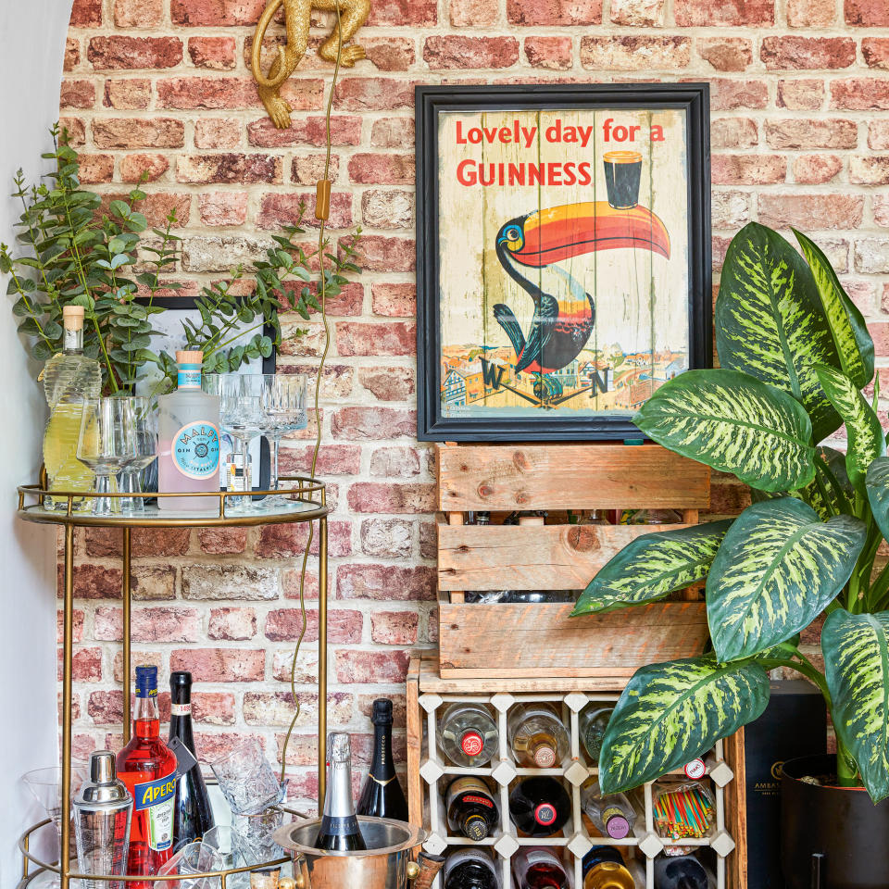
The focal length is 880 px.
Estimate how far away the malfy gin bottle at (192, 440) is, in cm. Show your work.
Endpoints: (187, 350), (187, 512)
Actual size ≈ 24.0 cm
Size in pixels = 512 − 350 = 162 px
Depth = focal length × actual size ÷ size in pixels = 880 × 24.0 ÷ 162 = 130.4 cm
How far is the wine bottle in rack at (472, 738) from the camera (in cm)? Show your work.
Endpoints: (468, 703), (468, 766)
Actual size ≈ 10.8 cm
Size in pixels = 766 − 703 = 63 px
Depth = focal length × actual size ÷ size in pixels = 880 × 10.8 ÷ 63 = 150.9 cm
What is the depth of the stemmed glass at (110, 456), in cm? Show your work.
Endpoints: (106, 397), (106, 515)
Actual size ≈ 17.4 cm
Size in pixels = 515 − 397 = 118 px
Depth = focal length × actual size ÷ size in pixels = 880 × 17.4 ÷ 118 = 129.8 cm
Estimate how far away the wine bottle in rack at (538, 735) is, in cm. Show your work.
Endpoints: (538, 703), (538, 767)
Actual size ≈ 10.8 cm
Size in pixels = 767 − 703 = 64 px
Depth = focal length × actual size ÷ size in pixels = 880 × 10.8 ÷ 64 = 148.5 cm
